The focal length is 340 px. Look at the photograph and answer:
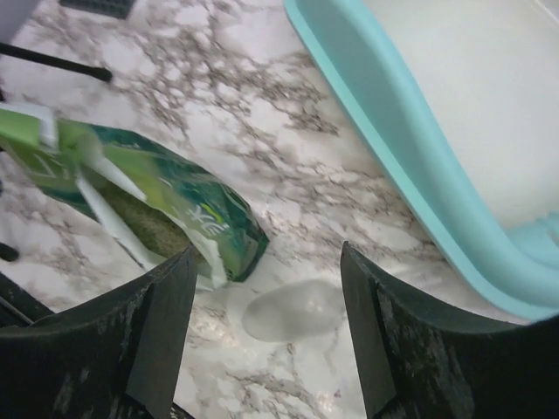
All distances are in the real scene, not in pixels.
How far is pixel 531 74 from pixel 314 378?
441 millimetres

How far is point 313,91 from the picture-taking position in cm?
45.4

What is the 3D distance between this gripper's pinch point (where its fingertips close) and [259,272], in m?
0.269

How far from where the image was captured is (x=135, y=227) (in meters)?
0.225

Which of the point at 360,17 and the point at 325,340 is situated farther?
the point at 325,340

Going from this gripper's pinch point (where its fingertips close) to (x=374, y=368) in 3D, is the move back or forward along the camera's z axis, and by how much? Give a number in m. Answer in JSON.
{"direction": "back", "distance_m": 0.049}

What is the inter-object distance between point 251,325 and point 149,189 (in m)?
0.235

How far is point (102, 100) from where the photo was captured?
19.70 inches

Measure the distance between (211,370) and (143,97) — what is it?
38.1cm

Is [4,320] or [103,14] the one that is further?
[103,14]

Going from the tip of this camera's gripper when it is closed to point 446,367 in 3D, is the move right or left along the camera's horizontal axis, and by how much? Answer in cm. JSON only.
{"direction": "right", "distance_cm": 3.3}

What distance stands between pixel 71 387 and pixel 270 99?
439 mm

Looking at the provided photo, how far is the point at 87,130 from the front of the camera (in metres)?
0.190

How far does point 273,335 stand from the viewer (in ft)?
1.292

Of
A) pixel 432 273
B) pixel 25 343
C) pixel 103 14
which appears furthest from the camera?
pixel 103 14

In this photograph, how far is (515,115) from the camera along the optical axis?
0.403 m

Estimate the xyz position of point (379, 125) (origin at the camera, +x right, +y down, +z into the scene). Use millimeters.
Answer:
(91, -81, 320)

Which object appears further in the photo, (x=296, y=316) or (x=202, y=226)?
(x=296, y=316)

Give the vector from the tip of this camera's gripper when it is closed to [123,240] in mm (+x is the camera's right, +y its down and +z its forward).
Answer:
(-90, -2, 57)

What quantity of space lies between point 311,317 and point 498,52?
39.7 centimetres

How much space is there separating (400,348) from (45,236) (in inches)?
20.62

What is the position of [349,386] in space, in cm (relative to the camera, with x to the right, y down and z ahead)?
(7.4, 19.0, 37.1)

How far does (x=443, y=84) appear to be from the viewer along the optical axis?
42.4 cm

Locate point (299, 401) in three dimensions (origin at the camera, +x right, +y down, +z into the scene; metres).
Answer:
(0.019, 0.209, 0.375)

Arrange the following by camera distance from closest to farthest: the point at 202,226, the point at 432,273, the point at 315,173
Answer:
the point at 202,226 → the point at 432,273 → the point at 315,173

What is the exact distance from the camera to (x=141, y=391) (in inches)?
3.61

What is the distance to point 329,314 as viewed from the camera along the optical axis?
1.279 ft
